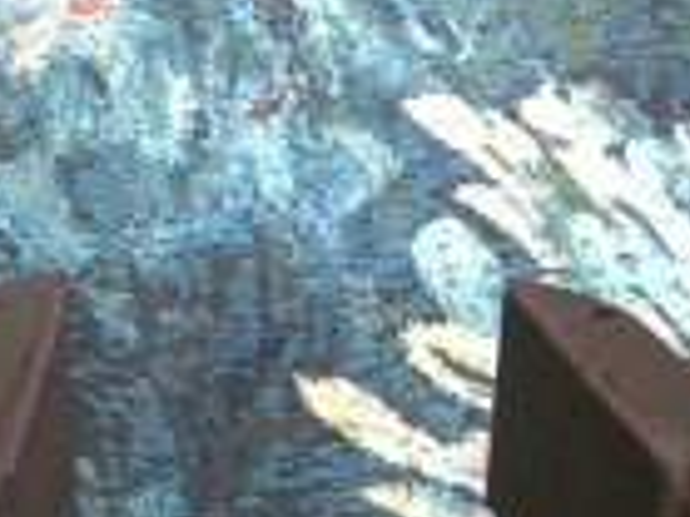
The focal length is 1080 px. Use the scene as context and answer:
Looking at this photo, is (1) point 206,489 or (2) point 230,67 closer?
(1) point 206,489

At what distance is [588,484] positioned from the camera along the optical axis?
83 millimetres

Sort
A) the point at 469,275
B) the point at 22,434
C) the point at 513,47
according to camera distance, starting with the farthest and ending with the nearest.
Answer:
1. the point at 513,47
2. the point at 469,275
3. the point at 22,434

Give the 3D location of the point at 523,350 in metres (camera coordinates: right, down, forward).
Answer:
(0.015, 0.008, 0.095)

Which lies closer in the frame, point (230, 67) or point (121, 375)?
point (121, 375)

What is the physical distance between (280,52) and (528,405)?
0.257 feet

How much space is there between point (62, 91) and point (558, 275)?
71 millimetres

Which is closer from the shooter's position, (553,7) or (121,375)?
(121,375)

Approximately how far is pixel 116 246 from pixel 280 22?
0.164ft

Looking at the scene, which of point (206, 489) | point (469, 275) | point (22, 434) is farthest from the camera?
point (469, 275)

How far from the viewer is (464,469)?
0.13 metres

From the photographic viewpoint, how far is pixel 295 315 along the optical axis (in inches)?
5.13

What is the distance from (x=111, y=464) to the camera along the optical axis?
0.362 ft

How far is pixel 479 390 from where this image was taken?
13.5 centimetres

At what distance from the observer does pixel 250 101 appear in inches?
5.79

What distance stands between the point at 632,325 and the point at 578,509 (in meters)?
0.02

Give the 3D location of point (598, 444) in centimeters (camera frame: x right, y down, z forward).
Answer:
(1.8, 1.4, 8.1)

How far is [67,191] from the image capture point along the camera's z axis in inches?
5.00

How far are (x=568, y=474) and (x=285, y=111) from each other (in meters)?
0.08

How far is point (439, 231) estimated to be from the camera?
0.15 metres

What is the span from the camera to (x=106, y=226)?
0.13m

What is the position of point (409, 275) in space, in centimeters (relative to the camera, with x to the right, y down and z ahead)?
(0.8, 0.2, 14.1)

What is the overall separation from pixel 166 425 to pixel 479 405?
0.130 ft
